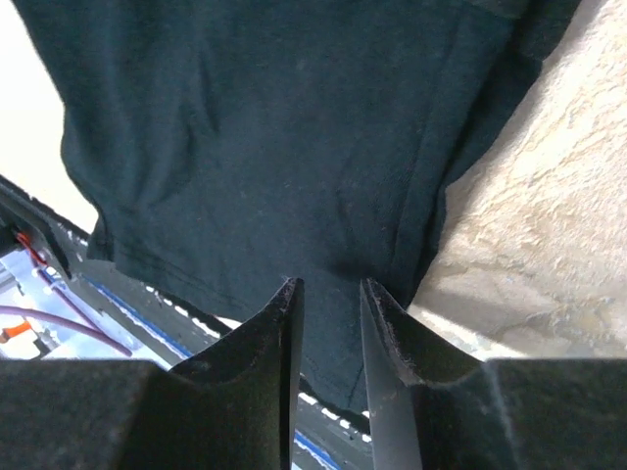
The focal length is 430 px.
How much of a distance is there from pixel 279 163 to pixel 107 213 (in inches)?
6.66

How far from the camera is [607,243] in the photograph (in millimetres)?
91

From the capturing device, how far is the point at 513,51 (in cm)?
8.2

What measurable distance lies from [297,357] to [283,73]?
8.0 cm

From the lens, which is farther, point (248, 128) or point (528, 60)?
point (248, 128)

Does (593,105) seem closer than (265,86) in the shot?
Yes

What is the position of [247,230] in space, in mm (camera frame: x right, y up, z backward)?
(-27, 2, -180)

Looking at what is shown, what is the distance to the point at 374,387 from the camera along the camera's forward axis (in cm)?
10.3

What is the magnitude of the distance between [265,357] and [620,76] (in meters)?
0.08

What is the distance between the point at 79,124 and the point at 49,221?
22.5 cm

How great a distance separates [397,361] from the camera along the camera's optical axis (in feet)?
0.24

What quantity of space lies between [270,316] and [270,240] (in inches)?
2.80

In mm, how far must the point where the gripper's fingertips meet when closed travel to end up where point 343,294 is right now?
14

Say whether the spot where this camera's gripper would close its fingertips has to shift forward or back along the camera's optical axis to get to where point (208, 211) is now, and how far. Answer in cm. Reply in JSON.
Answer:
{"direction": "forward", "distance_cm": 4.4}

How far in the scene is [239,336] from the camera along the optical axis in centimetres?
9.3

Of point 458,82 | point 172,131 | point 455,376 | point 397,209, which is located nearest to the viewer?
point 455,376

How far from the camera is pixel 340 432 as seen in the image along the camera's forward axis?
0.794 feet

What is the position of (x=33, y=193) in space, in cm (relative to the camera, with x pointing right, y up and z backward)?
(-24.3, 3.6, -38.1)

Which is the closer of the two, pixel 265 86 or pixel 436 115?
pixel 436 115

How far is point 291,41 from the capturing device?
113 mm

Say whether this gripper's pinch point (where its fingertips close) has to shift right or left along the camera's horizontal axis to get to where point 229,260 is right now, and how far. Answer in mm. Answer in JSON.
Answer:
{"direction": "left", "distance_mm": 47}

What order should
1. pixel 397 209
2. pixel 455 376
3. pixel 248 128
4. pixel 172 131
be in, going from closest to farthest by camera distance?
pixel 455 376, pixel 397 209, pixel 248 128, pixel 172 131

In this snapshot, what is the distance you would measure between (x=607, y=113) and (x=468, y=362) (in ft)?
0.18

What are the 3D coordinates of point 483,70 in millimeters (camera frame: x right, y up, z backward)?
(35, 34, -85)

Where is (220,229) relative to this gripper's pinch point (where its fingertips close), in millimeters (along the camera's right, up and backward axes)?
(-48, 20, -45)

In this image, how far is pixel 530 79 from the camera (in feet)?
0.27

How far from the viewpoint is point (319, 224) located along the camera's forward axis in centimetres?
14.8
